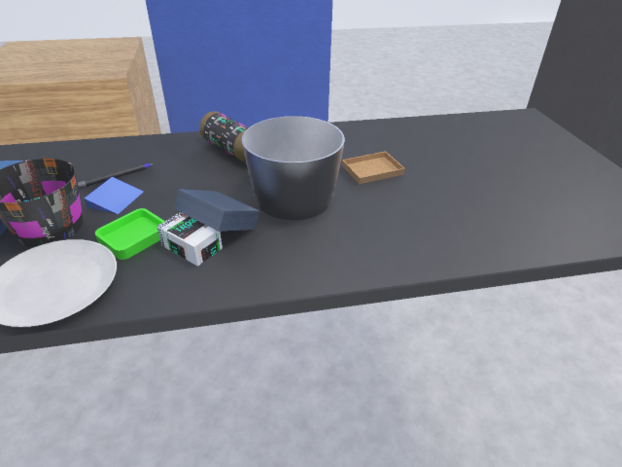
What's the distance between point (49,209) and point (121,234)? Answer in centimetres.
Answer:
10.7
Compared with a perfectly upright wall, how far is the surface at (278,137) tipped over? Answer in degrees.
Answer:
7
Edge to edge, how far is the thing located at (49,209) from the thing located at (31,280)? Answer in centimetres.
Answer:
1.3
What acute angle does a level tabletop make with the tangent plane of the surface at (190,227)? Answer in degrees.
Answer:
0
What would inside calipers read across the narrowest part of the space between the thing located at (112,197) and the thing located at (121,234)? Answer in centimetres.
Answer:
3.8
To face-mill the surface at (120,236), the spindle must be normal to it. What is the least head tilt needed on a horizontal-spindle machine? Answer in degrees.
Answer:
90
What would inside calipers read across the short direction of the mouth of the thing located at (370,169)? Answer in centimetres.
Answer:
7.1
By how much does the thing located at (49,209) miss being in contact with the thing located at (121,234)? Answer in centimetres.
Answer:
4.3
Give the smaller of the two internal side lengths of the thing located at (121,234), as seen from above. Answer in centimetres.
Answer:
6.6
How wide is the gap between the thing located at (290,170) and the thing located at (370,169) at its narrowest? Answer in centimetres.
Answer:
6.0
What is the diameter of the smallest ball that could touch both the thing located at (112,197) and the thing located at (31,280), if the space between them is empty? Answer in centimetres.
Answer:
9.1
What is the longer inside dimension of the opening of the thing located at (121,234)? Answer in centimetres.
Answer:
8.1
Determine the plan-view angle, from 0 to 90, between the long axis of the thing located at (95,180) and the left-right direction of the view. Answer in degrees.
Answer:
36
